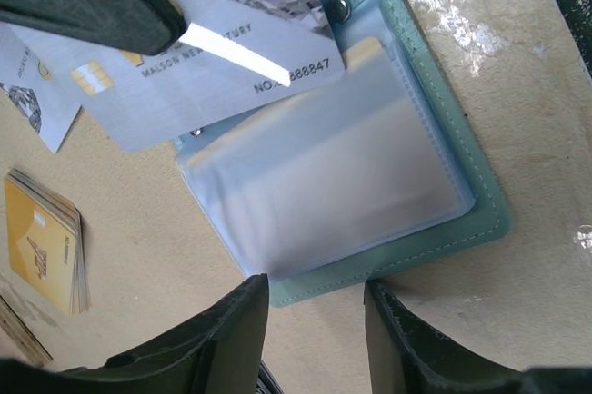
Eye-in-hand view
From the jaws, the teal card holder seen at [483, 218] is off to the right as seen in the photo.
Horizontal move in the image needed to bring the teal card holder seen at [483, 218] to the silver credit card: left.
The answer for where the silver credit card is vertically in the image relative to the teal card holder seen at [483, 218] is up.
